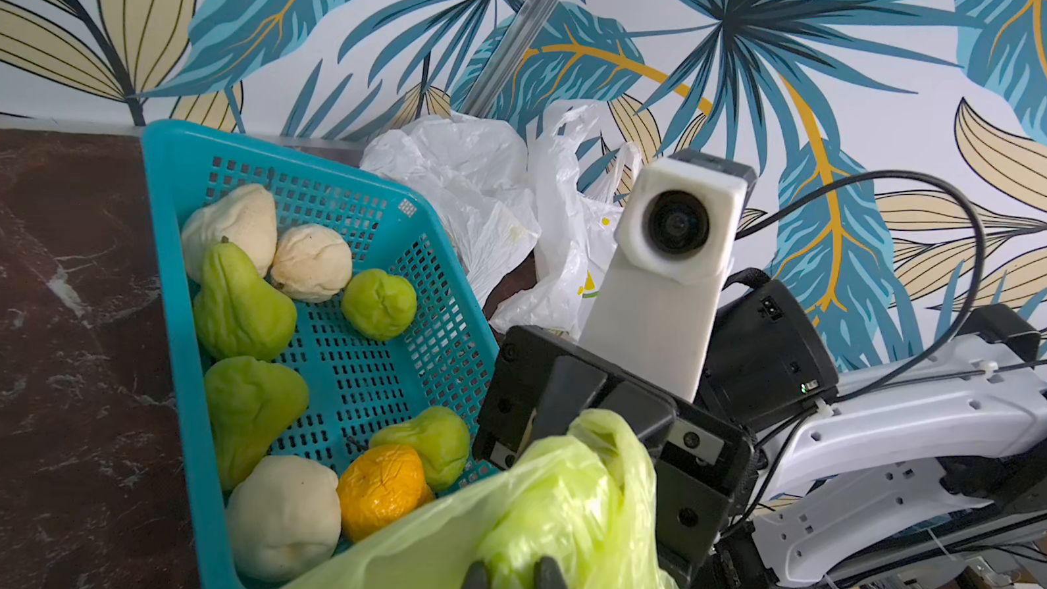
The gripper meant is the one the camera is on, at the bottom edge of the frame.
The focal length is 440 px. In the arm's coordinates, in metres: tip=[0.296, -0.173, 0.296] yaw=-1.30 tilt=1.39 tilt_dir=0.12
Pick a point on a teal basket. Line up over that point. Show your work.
Teal basket: pixel (374, 382)
Where the gripper would land: (511, 574)
Offset right in the image: about 0.034 m (as if seen from straight overhead; perspective puts the point's pixel left of the landing spot)
Offset up in the image: about 0.272 m
Image right, in the arm's axes = (cos(yaw), sin(yaw)) = (cos(-1.30), sin(-1.30)) = (0.267, -0.964)
Image up, in the arm's axes = (-sin(yaw), cos(yaw)) = (0.964, 0.267)
Move = offset right * image right + offset up * image up = 0.034 * (0.267, -0.964) + 0.272 * (0.964, 0.267) = (0.271, 0.040) m
Goal = tip + move = (0.296, -0.173) + (0.271, 0.040) = (0.567, -0.133) m
Length of the move = sqrt(0.271^2 + 0.040^2) = 0.274 m
Already lined up (within 0.02 m)? 0.274 >= 0.02, so no
